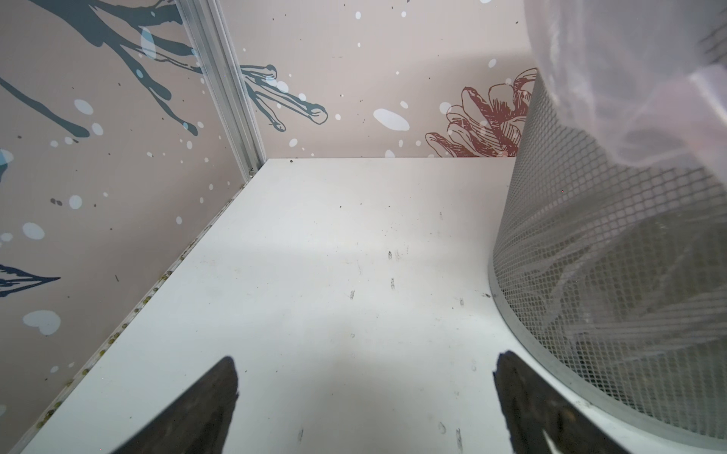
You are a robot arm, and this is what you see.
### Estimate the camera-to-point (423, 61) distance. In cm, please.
Point (423, 61) sits 39.4 cm from the camera.

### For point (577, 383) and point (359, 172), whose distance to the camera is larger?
In this photo, of point (577, 383) and point (359, 172), the more distant one is point (359, 172).

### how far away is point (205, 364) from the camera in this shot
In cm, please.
In camera coordinates, point (205, 364) has a depth of 20.4 cm.

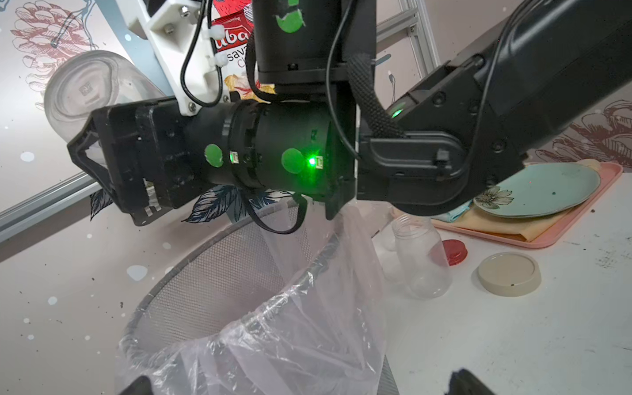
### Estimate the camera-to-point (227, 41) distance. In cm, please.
Point (227, 41) sits 54.6 cm from the camera.

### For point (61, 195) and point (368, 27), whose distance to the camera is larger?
In this photo, of point (61, 195) and point (368, 27), the more distant one is point (61, 195).

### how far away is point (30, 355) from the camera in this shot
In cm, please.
In camera coordinates, point (30, 355) has a depth of 46.2 cm.

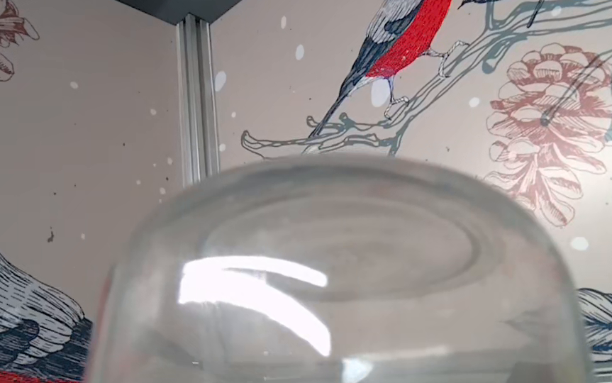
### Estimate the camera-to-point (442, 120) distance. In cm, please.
Point (442, 120) sits 47.0 cm from the camera.

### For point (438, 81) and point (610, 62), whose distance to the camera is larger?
In this photo, of point (438, 81) and point (610, 62), the more distant one is point (438, 81).

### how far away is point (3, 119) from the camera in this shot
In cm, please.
In camera coordinates, point (3, 119) has a depth of 55.5 cm.

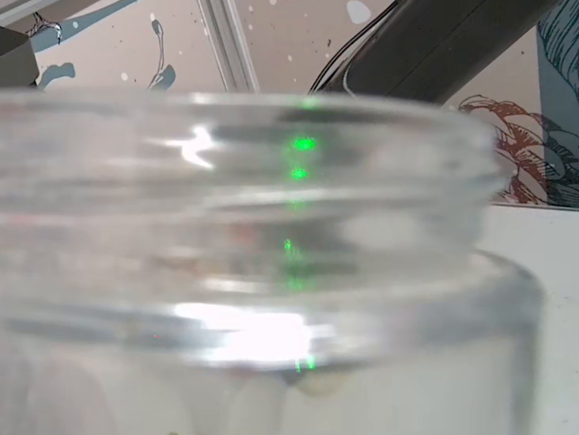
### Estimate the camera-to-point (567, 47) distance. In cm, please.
Point (567, 47) sits 68.3 cm from the camera.

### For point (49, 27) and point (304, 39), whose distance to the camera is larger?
In this photo, of point (49, 27) and point (304, 39), the more distant one is point (304, 39).

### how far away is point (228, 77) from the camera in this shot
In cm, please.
In camera coordinates, point (228, 77) has a depth of 91.8 cm.

